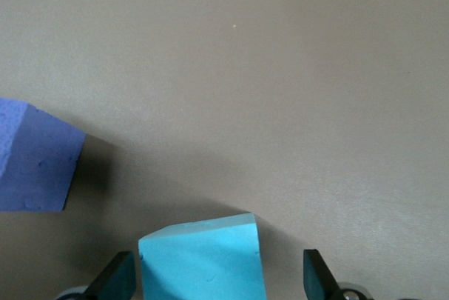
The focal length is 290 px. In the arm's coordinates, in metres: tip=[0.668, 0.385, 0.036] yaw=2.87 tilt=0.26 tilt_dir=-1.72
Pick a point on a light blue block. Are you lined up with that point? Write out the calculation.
Light blue block: pixel (204, 270)
Going straight down, the gripper lands at: (219, 253)
Error right in the image ≈ -0.006 m
Error up in the image ≈ -0.004 m
Image right, in the arm's axes = (cos(yaw), sin(yaw)) = (cos(2.87), sin(2.87)) = (-0.963, 0.268)
Image up, in the arm's axes = (-sin(yaw), cos(yaw)) = (-0.268, -0.963)
Move = error right × image right + error up × image up = -0.006 × (-0.963, 0.268) + (-0.004) × (-0.268, -0.963) = (0.007, 0.002) m
New position = tip + move = (0.668, 0.385) + (0.007, 0.002) = (0.675, 0.387) m
Distance to move = √(0.007² + 0.002²) = 0.007 m
Lined up (within 0.02 m)? 0.007 < 0.02, so yes
